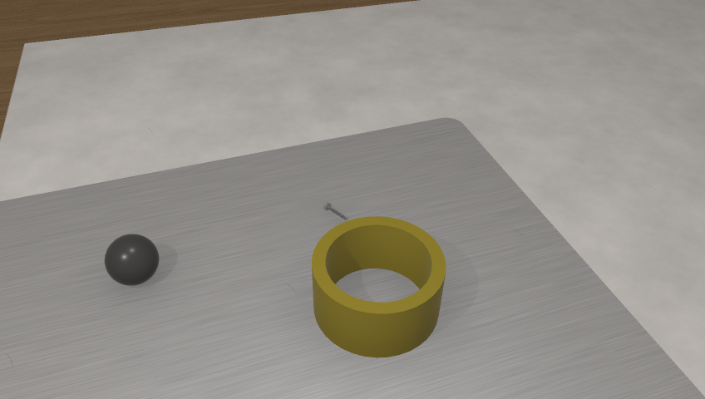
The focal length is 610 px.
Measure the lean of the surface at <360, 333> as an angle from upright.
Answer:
Around 0°
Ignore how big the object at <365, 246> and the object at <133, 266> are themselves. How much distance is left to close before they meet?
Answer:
Around 0.12 meters
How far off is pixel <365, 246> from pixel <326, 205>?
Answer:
Around 0.08 meters
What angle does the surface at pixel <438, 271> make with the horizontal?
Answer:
Around 0°
